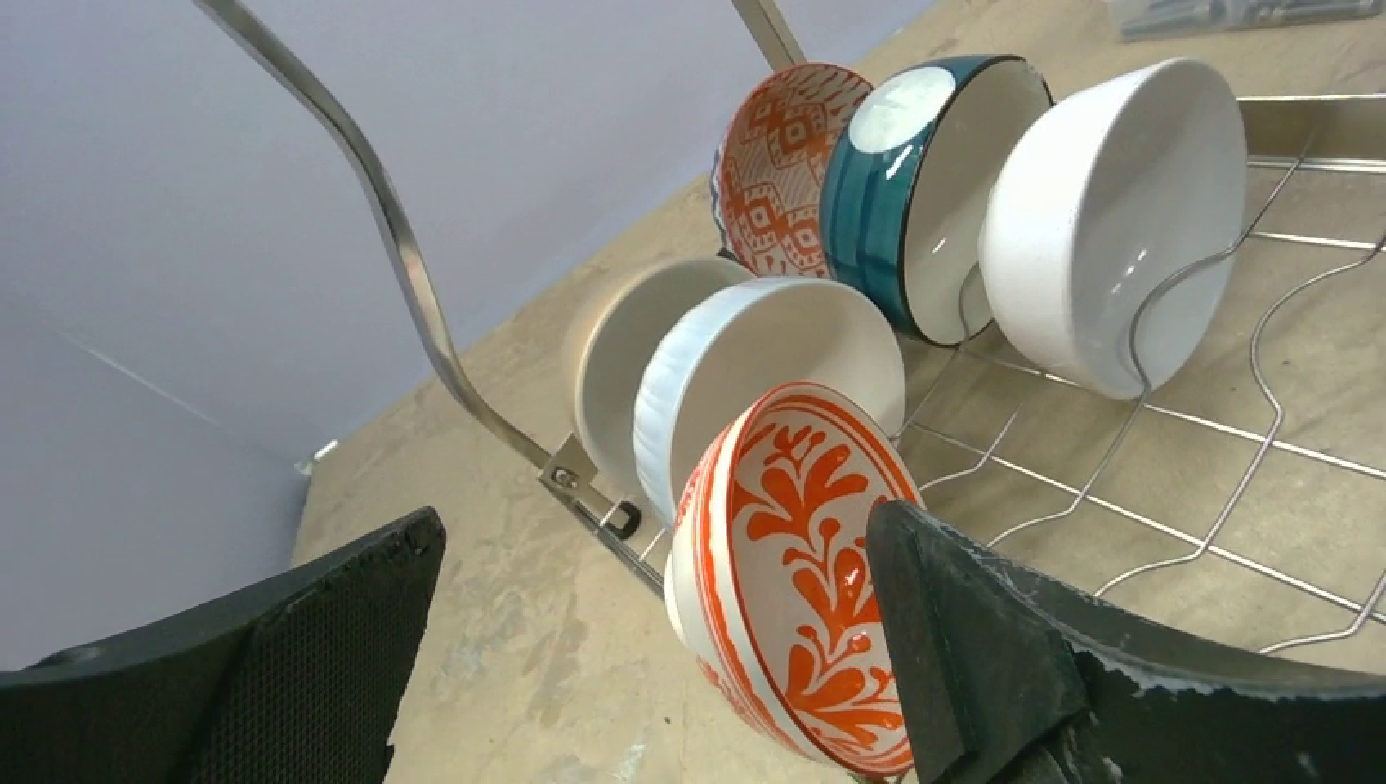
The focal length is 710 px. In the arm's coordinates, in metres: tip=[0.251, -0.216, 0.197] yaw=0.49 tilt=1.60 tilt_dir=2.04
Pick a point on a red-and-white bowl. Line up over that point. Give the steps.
Red-and-white bowl: at (767, 588)
Where the gripper would land: (857, 692)
Error right in the image ≈ -0.015 m
Error up in the image ≈ 0.027 m
Image right, in the arm's axes = (cos(yaw), sin(yaw)) = (cos(0.49), sin(0.49)) = (0.882, 0.471)
Image up, in the arm's axes = (-sin(yaw), cos(yaw)) = (-0.471, 0.882)
Move = error right · image right + error up · image up = -0.015 · (0.882, 0.471) + 0.027 · (-0.471, 0.882) = (-0.026, 0.017) m
Goal = tip + move = (0.251, -0.216) + (-0.026, 0.017) = (0.225, -0.199) m
Distance to move = √((-0.026)² + 0.017²) = 0.031 m
Lined up already (within 0.02 m)? 0.031 ≥ 0.02, so no
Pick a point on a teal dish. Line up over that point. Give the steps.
Teal dish: at (935, 129)
Where the gripper would land: (857, 692)
Error right in the image ≈ 0.085 m
Error up in the image ≈ 0.160 m
Image right, in the arm's axes = (cos(yaw), sin(yaw)) = (cos(0.49), sin(0.49)) = (0.882, 0.471)
Image up, in the arm's axes = (-sin(yaw), cos(yaw)) = (-0.471, 0.882)
Move = error right · image right + error up · image up = 0.085 · (0.882, 0.471) + 0.160 · (-0.471, 0.882) = (0.000, 0.181) m
Goal = tip + move = (0.251, -0.216) + (0.000, 0.181) = (0.251, -0.035) m
Distance to move = √(0.000² + 0.181²) = 0.181 m
Lined up already (within 0.02 m)? 0.181 ≥ 0.02, so no
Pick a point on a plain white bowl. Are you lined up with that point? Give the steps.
Plain white bowl: at (782, 330)
Where the gripper would land: (857, 692)
Error right in the image ≈ 0.008 m (as if seen from straight overhead; perspective puts the point's pixel left of the landing spot)
Error up in the image ≈ 0.119 m
Image right, in the arm's axes = (cos(yaw), sin(yaw)) = (cos(0.49), sin(0.49)) = (0.882, 0.471)
Image up, in the arm's axes = (-sin(yaw), cos(yaw)) = (-0.471, 0.882)
Move = error right · image right + error up · image up = 0.008 · (0.882, 0.471) + 0.119 · (-0.471, 0.882) = (-0.049, 0.109) m
Goal = tip + move = (0.251, -0.216) + (-0.049, 0.109) = (0.202, -0.107) m
Distance to move = √((-0.049)² + 0.109²) = 0.120 m
Lined up (within 0.02 m)? 0.120 ≥ 0.02, so no
